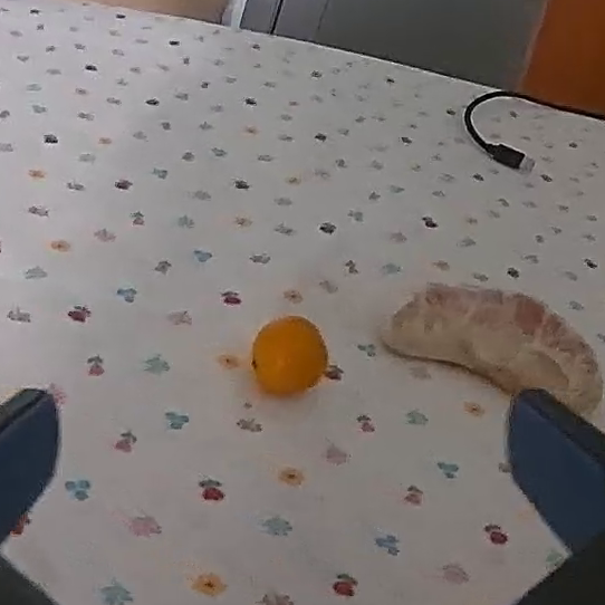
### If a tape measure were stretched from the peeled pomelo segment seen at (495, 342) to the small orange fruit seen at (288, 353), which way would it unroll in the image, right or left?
left

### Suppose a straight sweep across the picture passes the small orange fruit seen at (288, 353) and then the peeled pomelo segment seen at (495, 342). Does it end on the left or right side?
right

